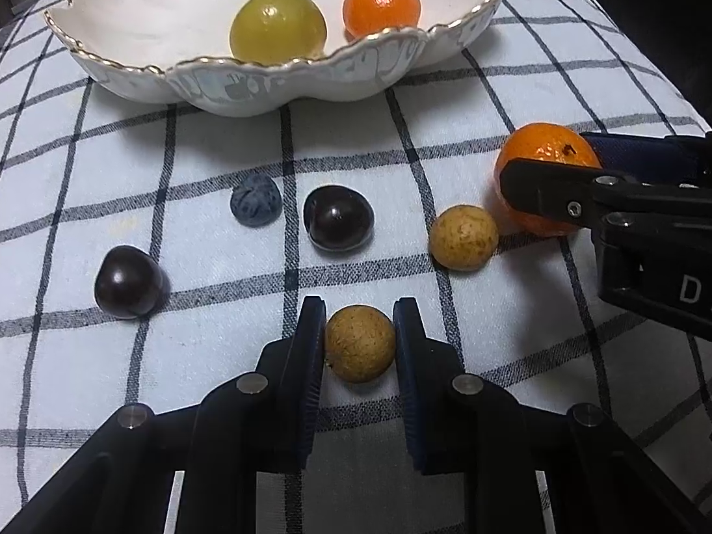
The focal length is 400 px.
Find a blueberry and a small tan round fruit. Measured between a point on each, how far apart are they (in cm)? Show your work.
Blueberry: at (255, 200), depth ≈ 15.9 cm
Small tan round fruit: at (361, 345), depth ≈ 10.2 cm
Difference across the image ≈ 5.8 cm
Depth difference = 15.9 - 10.2 = 5.7 cm
Straight-line distance = √(difference across the image² + depth difference²) = √(5.8² + 5.7²) = 8.1 cm
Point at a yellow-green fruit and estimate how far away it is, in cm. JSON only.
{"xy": [277, 23], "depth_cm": 16.9}
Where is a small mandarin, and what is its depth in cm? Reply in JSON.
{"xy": [382, 5], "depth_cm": 19.6}
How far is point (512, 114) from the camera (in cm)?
20.5
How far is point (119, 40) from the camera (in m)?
0.195
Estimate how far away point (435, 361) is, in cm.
8.5
